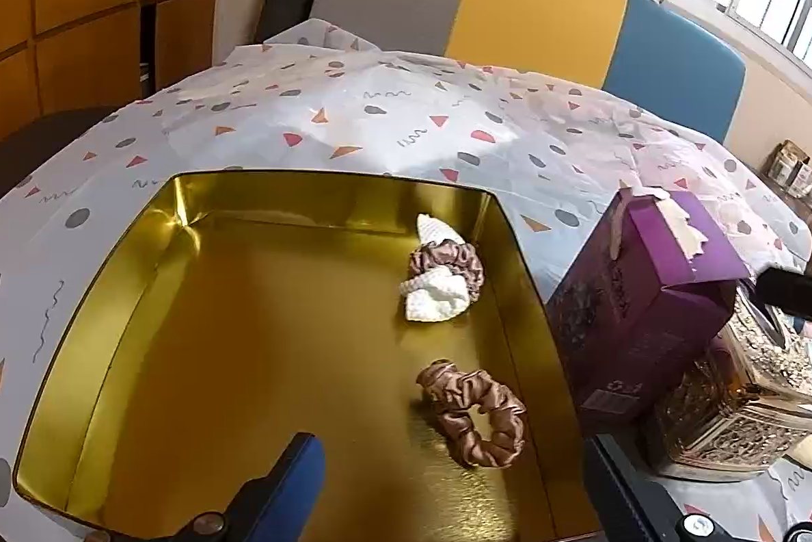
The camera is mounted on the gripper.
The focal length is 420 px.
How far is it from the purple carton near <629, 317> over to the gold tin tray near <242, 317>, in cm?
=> approx 24 centimeters
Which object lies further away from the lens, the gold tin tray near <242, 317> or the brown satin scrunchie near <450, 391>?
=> The gold tin tray is deeper.
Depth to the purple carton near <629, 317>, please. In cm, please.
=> Roughly 21 centimeters from the viewpoint.
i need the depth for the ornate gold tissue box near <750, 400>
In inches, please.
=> Roughly 8 inches.
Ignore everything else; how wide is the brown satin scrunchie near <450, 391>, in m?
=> I'd say 0.04 meters.
